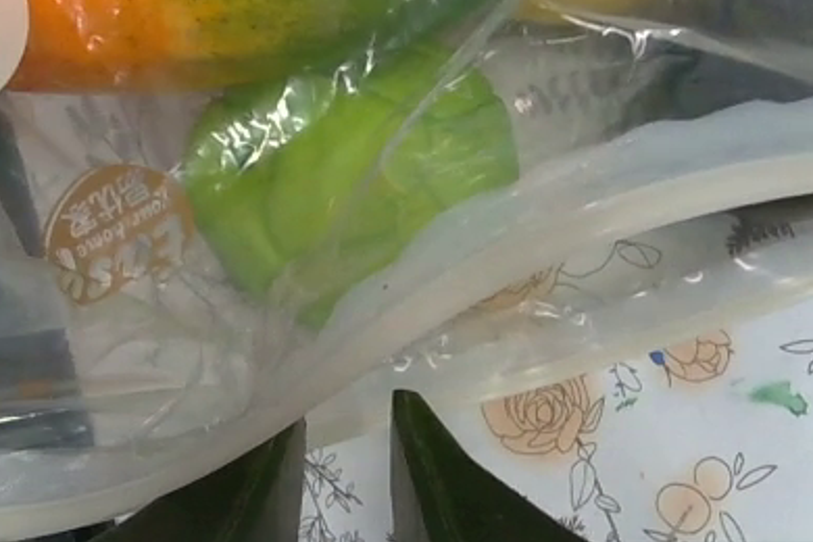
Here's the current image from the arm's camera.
In image coordinates, the bag near (x=238, y=149) lies on the following side of the gripper: left.
Given the location of the green fruit near (x=303, y=180), the move that brings the bag near (x=238, y=149) there in camera terms is 0.4 in right, 0.2 in down and 0.1 in forward.
